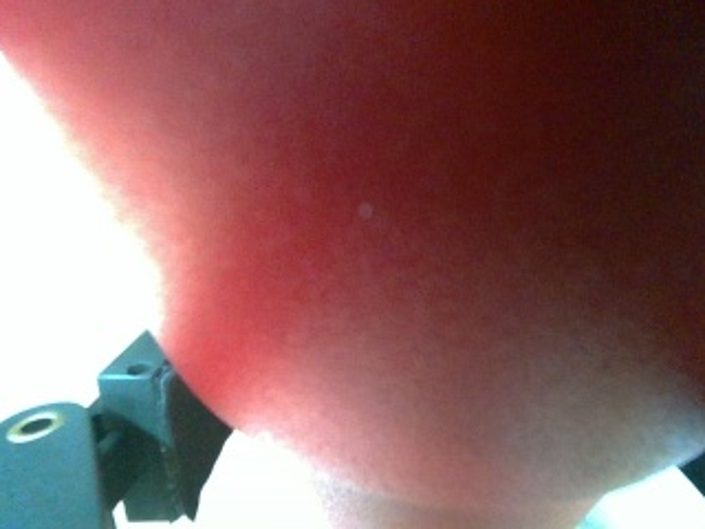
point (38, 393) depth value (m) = 0.179
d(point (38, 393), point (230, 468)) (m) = 0.079
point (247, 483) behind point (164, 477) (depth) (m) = 0.077
